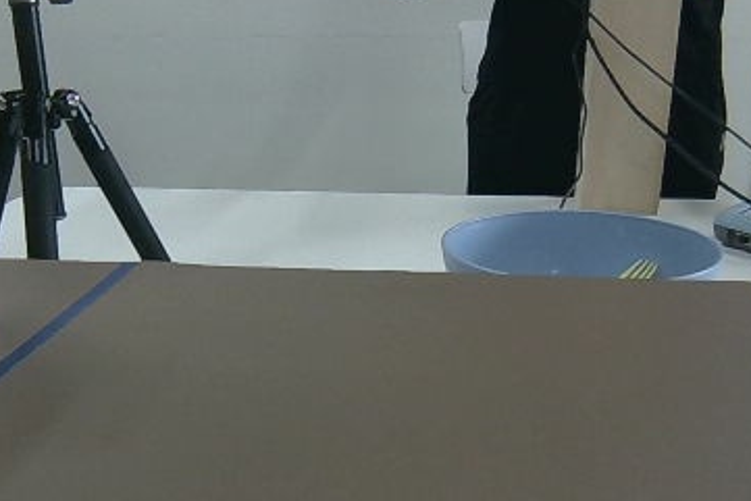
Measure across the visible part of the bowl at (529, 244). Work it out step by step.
Real size ≈ 19.6 cm
Edge pixels: (442, 244), (716, 244)
Size in pixels = 716 − 442 = 274 px
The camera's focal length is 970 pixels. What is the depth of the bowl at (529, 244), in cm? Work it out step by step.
Distance from the camera = focal length × real size ÷ size in pixels = 970 × 19.6 ÷ 274 = 69.4 cm
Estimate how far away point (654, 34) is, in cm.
107.7
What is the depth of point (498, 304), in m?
0.55
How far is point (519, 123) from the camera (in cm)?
142.8
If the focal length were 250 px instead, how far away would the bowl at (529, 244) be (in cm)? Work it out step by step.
Distance from the camera = focal length × real size ÷ size in pixels = 250 × 19.6 ÷ 274 = 17.9 cm
